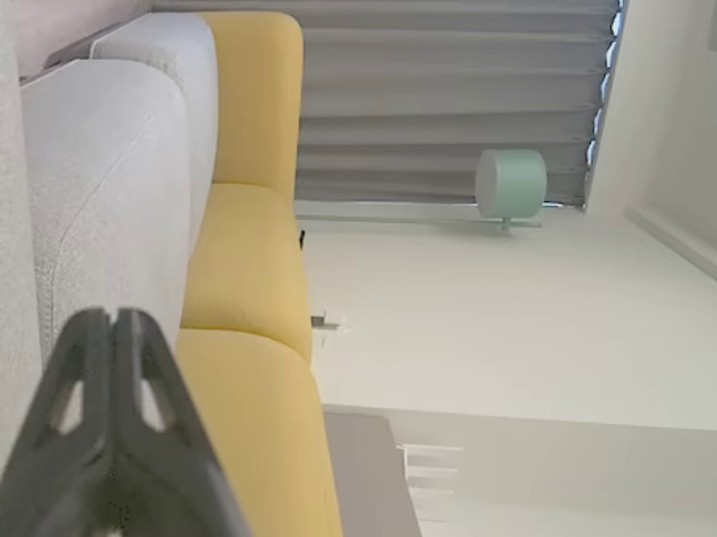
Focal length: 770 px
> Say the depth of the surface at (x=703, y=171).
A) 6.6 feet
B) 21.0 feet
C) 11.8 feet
C
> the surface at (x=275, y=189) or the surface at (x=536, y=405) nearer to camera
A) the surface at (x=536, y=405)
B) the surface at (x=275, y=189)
A
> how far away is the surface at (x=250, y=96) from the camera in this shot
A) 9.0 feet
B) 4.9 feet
A
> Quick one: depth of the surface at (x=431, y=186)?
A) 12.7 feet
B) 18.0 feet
A
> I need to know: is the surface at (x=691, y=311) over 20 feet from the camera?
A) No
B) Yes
A
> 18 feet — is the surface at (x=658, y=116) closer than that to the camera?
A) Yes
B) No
A
